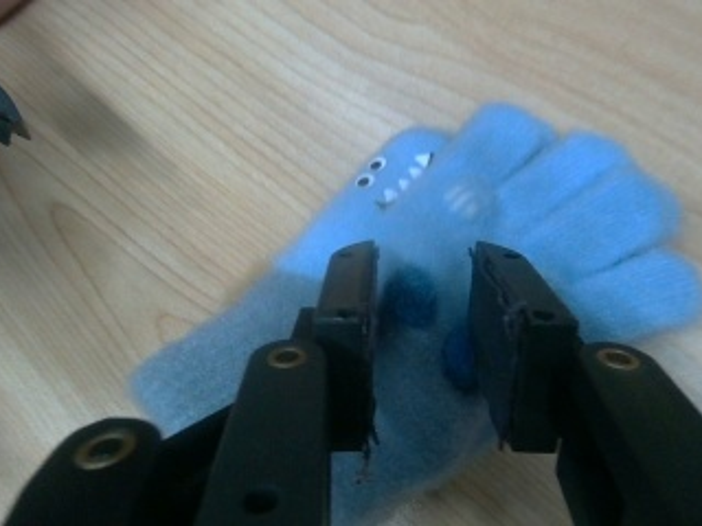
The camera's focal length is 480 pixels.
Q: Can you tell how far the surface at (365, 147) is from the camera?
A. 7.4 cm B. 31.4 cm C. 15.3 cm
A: C.
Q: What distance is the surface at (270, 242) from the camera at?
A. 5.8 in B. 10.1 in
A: A.
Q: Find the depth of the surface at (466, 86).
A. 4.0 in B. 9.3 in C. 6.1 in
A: C.
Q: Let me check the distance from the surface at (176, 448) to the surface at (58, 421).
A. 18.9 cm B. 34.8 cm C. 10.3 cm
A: C.
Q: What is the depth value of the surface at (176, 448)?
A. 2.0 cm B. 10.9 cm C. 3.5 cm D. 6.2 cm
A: D.
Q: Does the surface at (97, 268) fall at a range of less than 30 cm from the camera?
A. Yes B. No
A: A.
